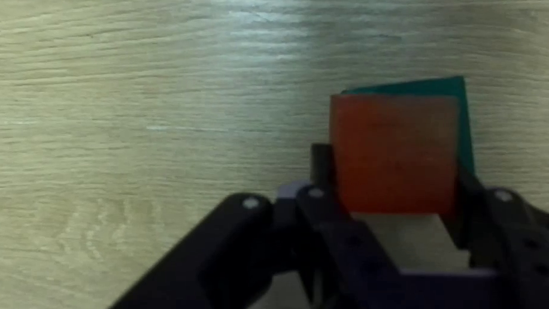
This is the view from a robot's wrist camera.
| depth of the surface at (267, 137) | 9.1 inches. |
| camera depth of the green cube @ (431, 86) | 7.6 inches. |
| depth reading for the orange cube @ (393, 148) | 5.6 inches. |
